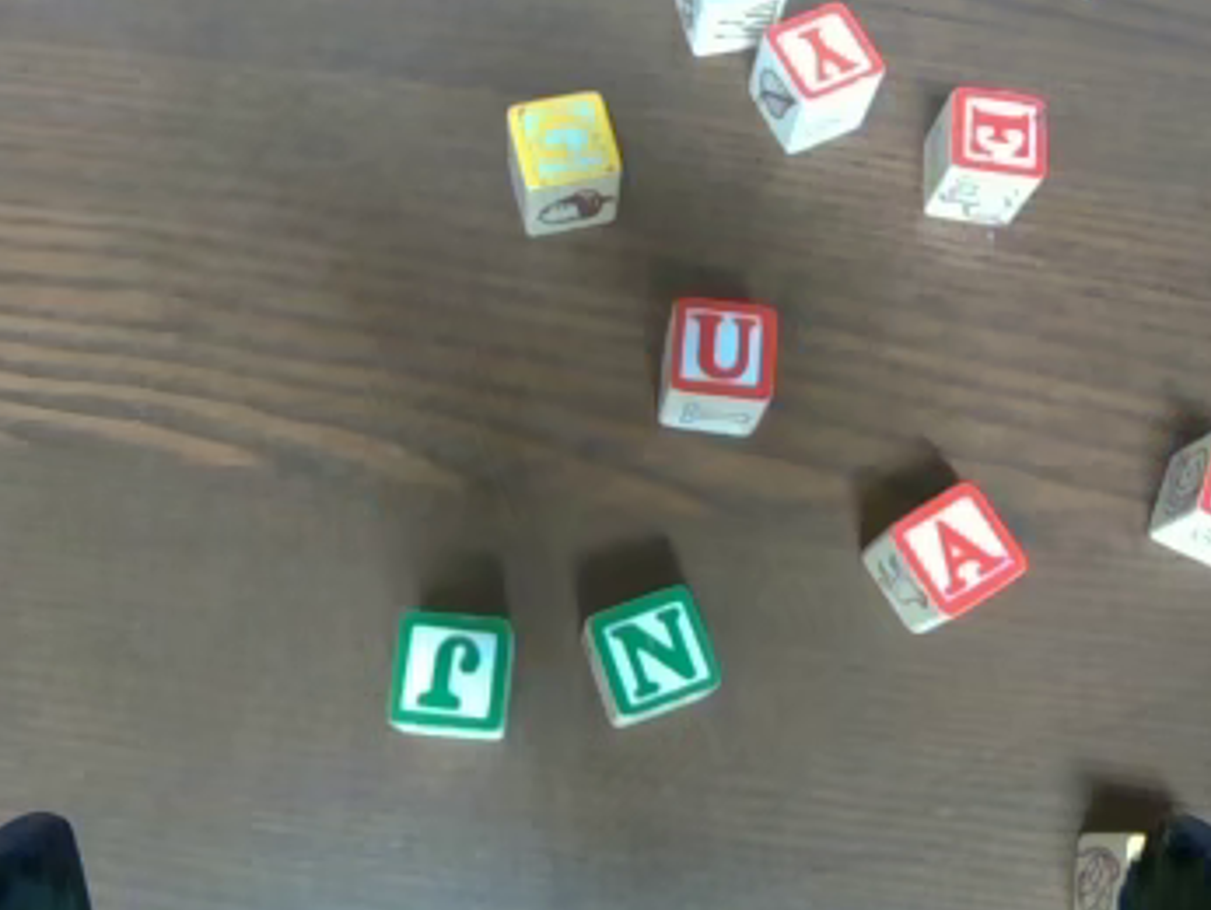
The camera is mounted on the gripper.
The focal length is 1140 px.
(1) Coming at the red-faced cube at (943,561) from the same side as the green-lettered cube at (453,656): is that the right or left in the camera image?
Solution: left
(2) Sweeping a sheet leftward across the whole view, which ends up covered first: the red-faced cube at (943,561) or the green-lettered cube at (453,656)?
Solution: the red-faced cube
